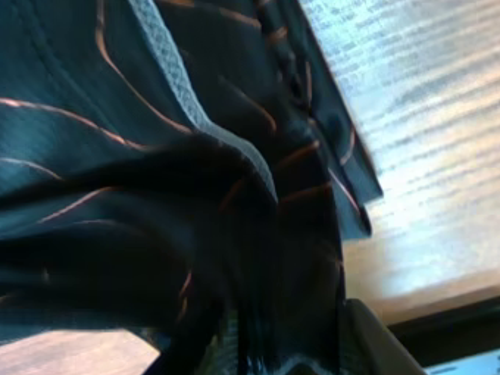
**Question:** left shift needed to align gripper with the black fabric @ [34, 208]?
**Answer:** Yes.

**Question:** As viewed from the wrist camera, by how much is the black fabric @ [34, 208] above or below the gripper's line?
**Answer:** Around 0.7 cm up, I think.

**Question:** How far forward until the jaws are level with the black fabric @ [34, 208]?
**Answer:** The black fabric @ [34, 208] is 3.1 cm ahead.

